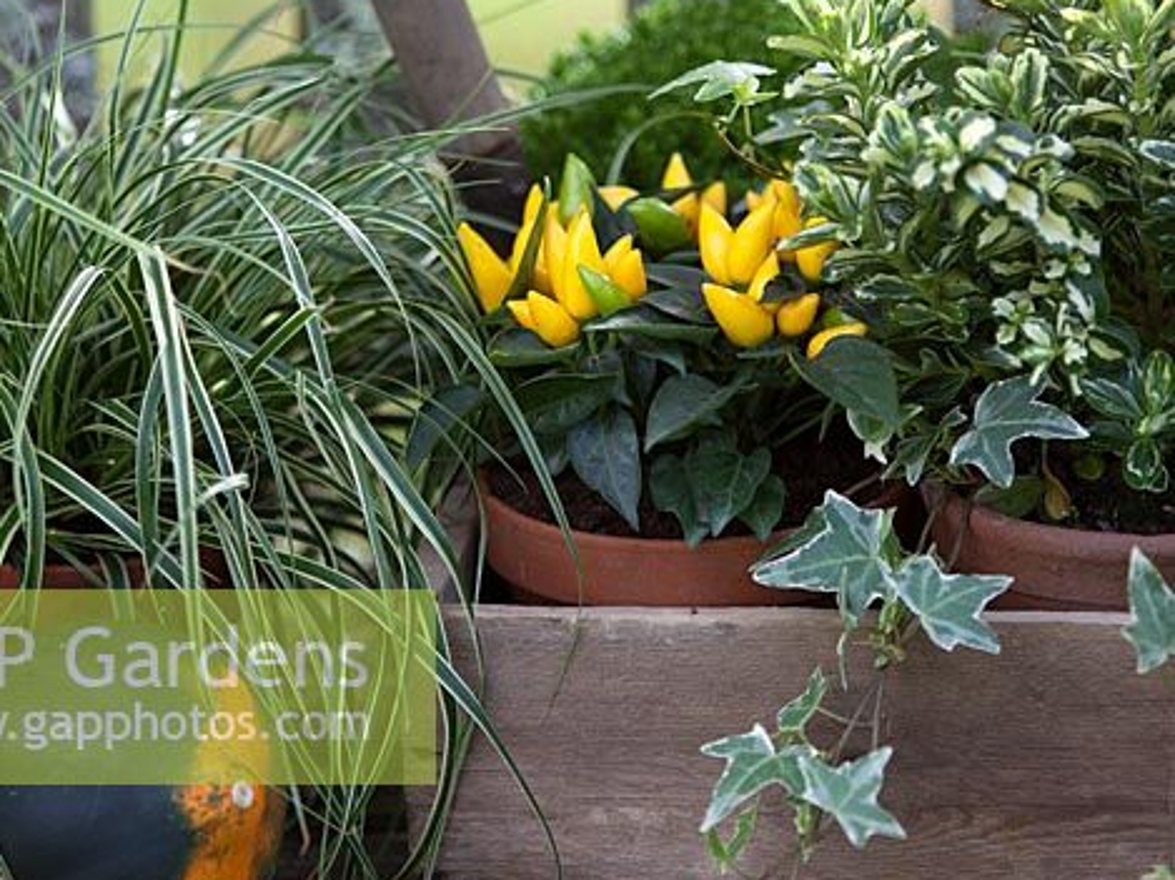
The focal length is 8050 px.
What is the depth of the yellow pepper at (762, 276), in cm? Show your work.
Opposite edges: (777, 252), (752, 300)
Actual size ≈ 1.8 cm
Size in pixels = √((777 - 752)² + (300 - 252)²) = 54 px
Distance = focal length · actual size / size in pixels = 8050 · 1.8 / 54 = 268.3 cm
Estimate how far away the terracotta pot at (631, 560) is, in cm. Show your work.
Opposite edges: (483, 537), (799, 600)
Actual size ≈ 10.7 cm
Size in pixels = √((799 - 483)² + (600 - 537)²) = 322 px
Distance = focal length · actual size / size in pixels = 8050 · 10.7 / 322 = 267.5 cm
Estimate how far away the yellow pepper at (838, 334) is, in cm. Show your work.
Opposite edges: (805, 351), (864, 325)
Actual size ≈ 2.1 cm
Size in pixels = √((864 - 805)² + (351 - 325)²) = 64 px
Distance = focal length · actual size / size in pixels = 8050 · 2.1 / 64 = 264.1 cm
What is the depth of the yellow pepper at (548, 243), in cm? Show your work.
Opposite edges: (555, 201), (544, 296)
Actual size ≈ 3.2 cm
Size in pixels = √((555 - 544)² + (296 - 201)²) = 96 px
Distance = focal length · actual size / size in pixels = 8050 · 3.2 / 96 = 268.3 cm
